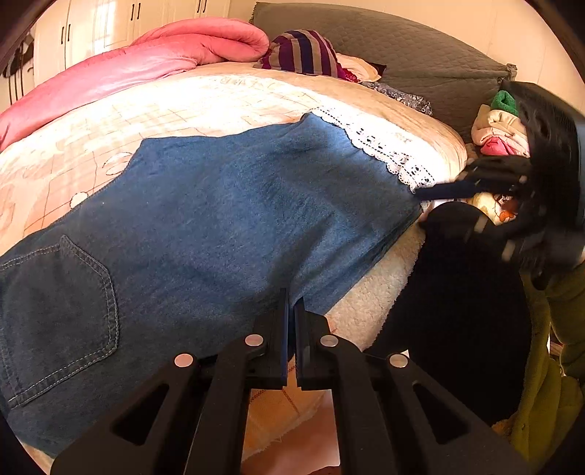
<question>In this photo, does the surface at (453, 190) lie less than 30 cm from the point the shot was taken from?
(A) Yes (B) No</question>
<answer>A</answer>
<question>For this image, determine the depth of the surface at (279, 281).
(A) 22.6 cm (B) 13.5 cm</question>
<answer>B</answer>
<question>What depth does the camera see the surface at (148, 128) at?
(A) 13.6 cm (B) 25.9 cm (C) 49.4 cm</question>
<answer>B</answer>
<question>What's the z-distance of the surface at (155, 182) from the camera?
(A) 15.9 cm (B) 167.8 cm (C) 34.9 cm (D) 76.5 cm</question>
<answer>A</answer>
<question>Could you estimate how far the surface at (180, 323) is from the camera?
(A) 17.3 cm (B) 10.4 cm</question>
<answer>B</answer>
